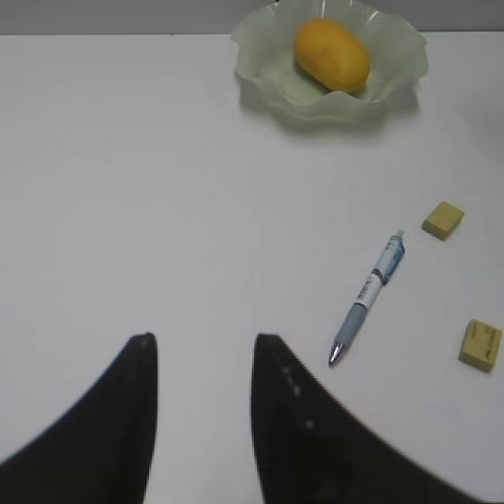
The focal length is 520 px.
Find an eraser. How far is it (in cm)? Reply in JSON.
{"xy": [482, 338], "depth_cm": 37.9}
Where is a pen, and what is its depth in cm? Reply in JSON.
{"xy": [389, 259], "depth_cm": 42.9}
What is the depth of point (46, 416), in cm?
35.7
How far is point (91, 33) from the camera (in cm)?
69.6
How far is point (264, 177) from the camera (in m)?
0.508
